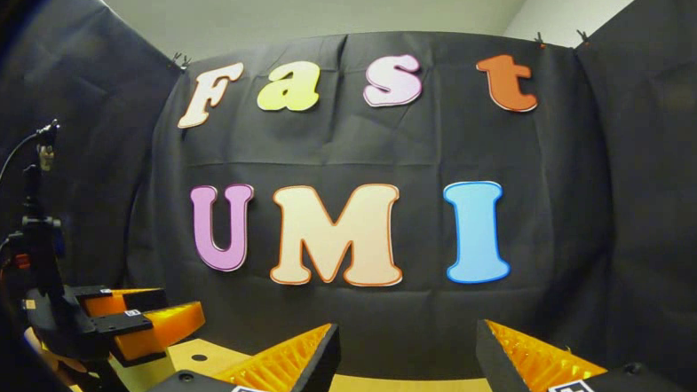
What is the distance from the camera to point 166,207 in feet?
3.050

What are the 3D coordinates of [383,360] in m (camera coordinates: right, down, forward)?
(0.070, 0.468, 0.623)

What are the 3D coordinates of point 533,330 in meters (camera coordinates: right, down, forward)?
(0.451, 0.381, 0.548)

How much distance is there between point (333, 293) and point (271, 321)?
22.0 centimetres

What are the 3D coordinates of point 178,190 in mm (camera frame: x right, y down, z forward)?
(-624, -37, 929)

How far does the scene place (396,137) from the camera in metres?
0.784

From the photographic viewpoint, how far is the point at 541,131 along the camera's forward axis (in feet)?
2.199

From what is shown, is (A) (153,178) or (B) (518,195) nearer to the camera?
(B) (518,195)

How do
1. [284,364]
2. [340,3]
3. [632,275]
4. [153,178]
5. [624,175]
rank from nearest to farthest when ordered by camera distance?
[284,364], [632,275], [624,175], [153,178], [340,3]

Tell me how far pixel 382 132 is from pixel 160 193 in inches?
33.81

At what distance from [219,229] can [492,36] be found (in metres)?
1.198

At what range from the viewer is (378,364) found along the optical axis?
2.046ft

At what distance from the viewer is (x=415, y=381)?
638 mm

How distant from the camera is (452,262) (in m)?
0.642

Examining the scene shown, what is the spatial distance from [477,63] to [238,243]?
977mm

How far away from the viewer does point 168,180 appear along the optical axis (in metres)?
0.954

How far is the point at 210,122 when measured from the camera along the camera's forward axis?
97.8 centimetres

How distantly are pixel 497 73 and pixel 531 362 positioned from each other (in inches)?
37.74

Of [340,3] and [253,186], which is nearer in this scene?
[253,186]

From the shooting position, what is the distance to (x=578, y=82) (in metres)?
0.665

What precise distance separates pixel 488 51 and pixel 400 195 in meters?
0.678

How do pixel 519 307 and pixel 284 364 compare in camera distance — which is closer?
pixel 284 364

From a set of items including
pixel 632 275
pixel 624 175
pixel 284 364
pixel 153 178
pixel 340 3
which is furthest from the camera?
pixel 340 3
